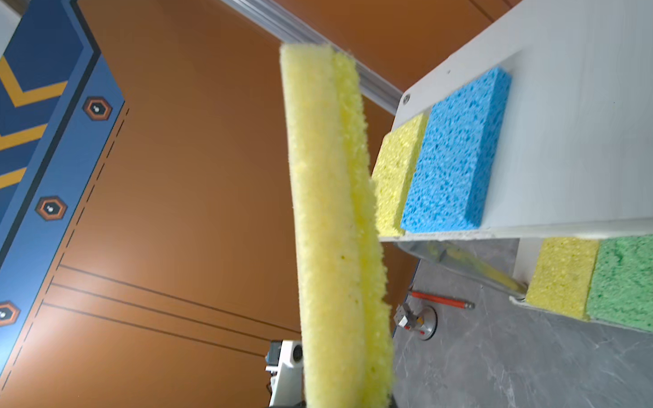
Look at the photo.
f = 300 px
Query: How far is pixel (15, 43) from me, looking through this camera?
a: 61.3cm b: 30.2cm
Result: a: 61.3cm
Query: camera to pixel (337, 120) distance pls
a: 16.6cm b: 7.7cm
Result: b: 7.7cm
Query: I'm trying to tell which is farther from the camera, pixel (163, 398) or pixel (431, 156).
a: pixel (163, 398) b: pixel (431, 156)
Result: a: pixel (163, 398)
